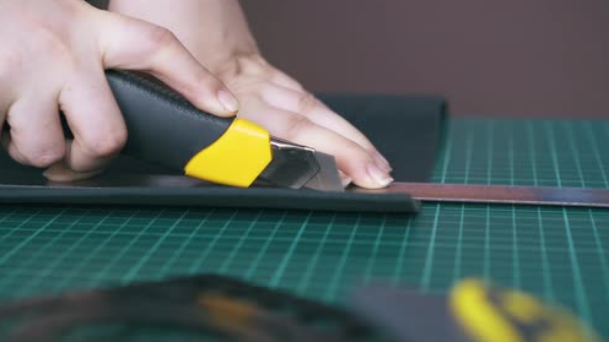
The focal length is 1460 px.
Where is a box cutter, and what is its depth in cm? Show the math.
Pixel: (211, 141)
Edge pixels: (116, 99), (341, 190)
Span in the image = √((341 − 116)² + (190 − 99)²) = 243 px
Physical span ≈ 10.3 cm
Depth = focal length × physical span / span in the image = 1460 × 10.3 / 243 = 61.9 cm
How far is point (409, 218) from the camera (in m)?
0.603
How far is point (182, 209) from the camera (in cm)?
62.1
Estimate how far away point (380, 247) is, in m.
0.565
